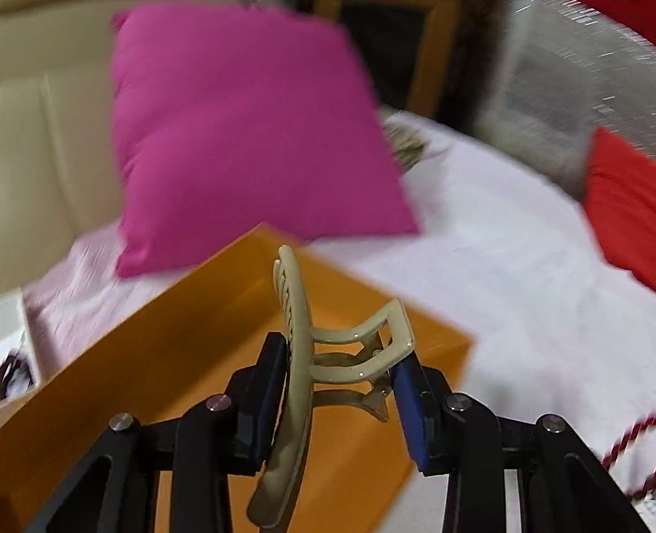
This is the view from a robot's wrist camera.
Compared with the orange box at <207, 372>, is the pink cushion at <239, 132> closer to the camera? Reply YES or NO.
NO.
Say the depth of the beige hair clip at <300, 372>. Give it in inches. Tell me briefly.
The depth of the beige hair clip at <300, 372> is 3.9 inches.
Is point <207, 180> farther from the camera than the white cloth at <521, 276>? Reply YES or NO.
NO.
